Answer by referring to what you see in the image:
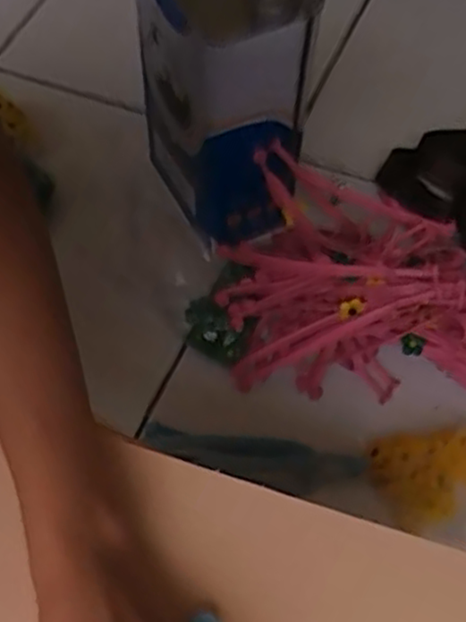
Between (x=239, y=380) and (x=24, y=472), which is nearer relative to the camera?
(x=24, y=472)

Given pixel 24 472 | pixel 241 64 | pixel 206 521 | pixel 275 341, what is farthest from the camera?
pixel 275 341

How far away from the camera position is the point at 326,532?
1.133 ft

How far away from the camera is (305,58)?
62.1cm

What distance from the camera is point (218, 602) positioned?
1.058 ft

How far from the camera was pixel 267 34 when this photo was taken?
571 mm

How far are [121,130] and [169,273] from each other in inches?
10.42

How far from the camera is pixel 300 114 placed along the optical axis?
0.66 meters

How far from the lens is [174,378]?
26.71 inches

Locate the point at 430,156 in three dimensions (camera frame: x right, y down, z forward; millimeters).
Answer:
(208, -160, 812)

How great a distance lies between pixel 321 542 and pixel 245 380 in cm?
33.6

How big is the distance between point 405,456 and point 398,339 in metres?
0.11

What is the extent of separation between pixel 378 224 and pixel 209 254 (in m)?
0.16

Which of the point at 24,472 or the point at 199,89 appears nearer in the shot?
the point at 24,472

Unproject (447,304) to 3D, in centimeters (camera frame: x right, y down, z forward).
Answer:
(18.2, -0.3, 63.1)

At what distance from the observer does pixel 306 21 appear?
588 millimetres

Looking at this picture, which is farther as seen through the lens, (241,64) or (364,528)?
(241,64)

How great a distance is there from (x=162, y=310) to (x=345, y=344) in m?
0.17

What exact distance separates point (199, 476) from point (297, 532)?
2.26 inches

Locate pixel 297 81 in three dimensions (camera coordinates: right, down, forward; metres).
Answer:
(0.052, -0.189, 0.641)

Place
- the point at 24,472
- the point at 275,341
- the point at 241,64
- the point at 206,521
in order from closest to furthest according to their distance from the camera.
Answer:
the point at 24,472 < the point at 206,521 < the point at 241,64 < the point at 275,341

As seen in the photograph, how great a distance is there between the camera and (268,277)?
667 mm

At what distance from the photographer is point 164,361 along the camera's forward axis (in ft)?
2.18
